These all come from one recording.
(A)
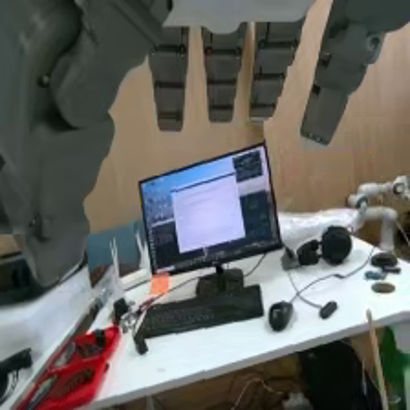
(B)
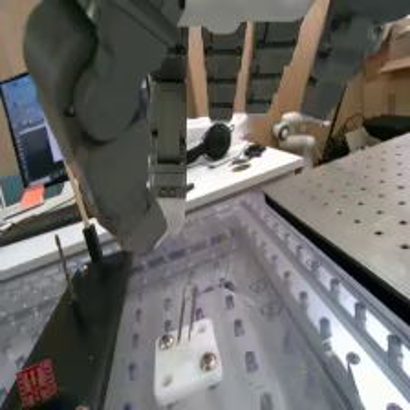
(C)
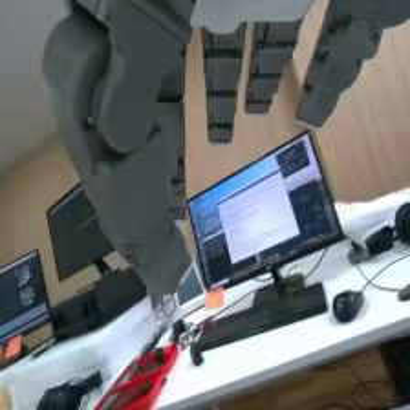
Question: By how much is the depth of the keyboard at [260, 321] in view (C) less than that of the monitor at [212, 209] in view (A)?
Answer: 25.0 centimeters

